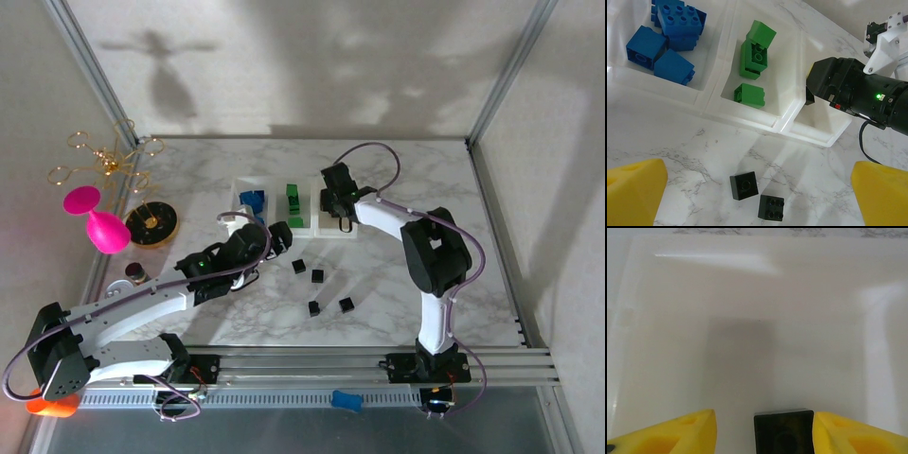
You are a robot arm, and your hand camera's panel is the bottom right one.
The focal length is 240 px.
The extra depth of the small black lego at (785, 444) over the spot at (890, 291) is 1.2 inches.
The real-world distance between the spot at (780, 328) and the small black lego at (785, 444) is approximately 2.8 inches.
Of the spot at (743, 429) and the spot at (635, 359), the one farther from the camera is the spot at (743, 429).
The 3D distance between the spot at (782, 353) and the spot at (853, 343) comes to 1.8 inches.
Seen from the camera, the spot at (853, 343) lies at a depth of 6.0 inches.
